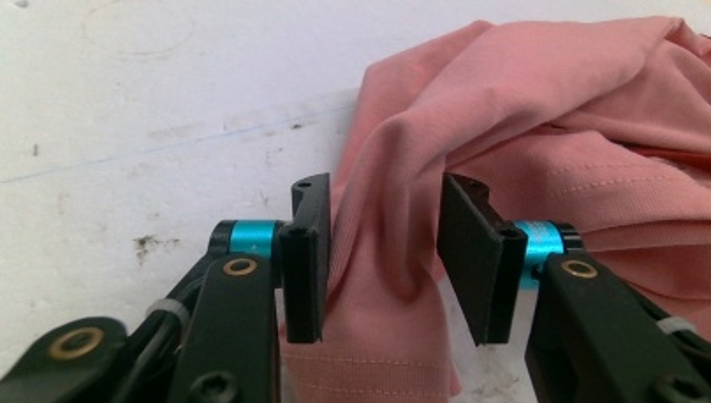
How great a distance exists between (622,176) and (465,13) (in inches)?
7.77

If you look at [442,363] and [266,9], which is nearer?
[442,363]

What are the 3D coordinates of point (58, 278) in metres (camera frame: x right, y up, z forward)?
(-0.087, -0.023, 0.110)

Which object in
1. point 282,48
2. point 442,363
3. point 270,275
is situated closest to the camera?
point 270,275

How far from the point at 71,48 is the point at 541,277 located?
0.679 feet

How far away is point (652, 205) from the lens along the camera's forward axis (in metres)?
0.10

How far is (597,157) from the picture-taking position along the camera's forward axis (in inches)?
4.26

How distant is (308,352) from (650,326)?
0.220 feet

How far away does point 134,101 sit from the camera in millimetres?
157

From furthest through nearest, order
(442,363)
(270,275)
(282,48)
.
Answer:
(282,48) → (442,363) → (270,275)

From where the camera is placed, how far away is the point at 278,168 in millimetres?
149

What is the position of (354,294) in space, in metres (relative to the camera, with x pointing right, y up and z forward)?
(0.000, -0.024, 0.098)

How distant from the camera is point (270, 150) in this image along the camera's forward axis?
0.15m

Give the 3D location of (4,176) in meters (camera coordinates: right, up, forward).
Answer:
(-0.118, 0.008, 0.126)

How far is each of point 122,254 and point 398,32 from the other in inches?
7.36

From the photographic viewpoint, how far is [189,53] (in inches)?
7.12

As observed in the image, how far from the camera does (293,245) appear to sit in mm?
76

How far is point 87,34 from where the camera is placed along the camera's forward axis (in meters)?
0.18

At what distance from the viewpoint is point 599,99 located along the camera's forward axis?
0.463 ft

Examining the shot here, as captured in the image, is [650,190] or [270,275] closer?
[270,275]

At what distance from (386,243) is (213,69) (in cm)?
12.7

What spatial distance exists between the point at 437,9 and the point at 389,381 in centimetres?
23.9

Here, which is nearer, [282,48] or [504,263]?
[504,263]
